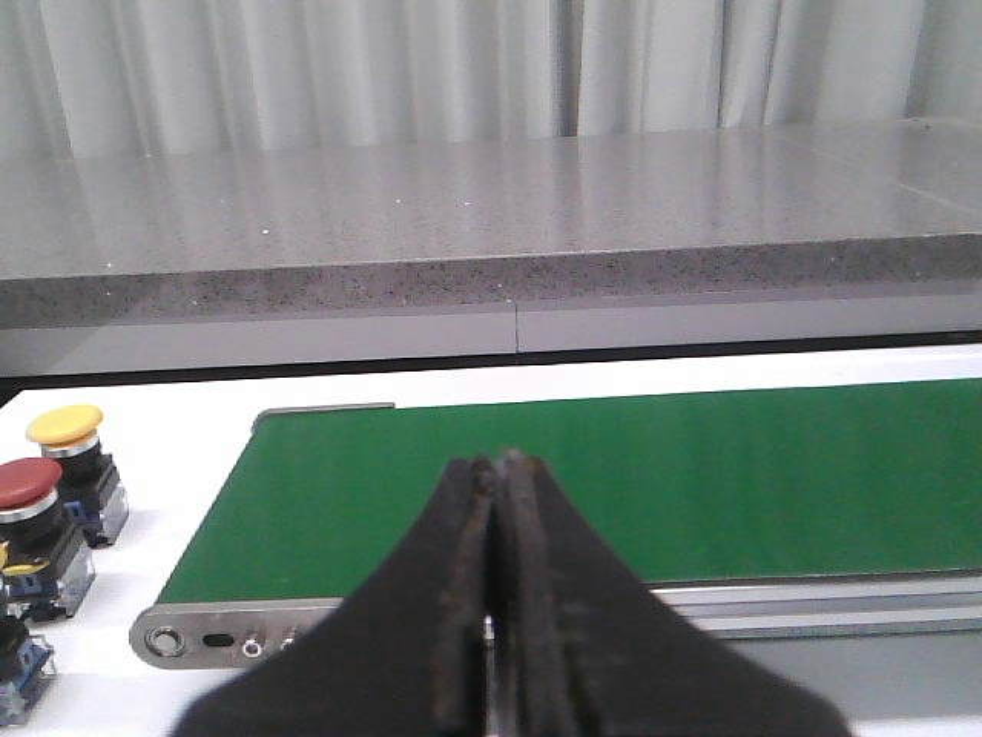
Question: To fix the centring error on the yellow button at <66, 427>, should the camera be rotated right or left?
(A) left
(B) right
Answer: (A)

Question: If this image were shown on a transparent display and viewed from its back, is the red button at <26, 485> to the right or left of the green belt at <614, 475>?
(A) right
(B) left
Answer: (A)

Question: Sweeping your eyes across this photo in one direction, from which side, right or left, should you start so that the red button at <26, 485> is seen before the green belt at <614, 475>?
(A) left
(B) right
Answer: (A)

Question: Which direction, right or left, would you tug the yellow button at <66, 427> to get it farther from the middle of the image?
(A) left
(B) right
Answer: (A)

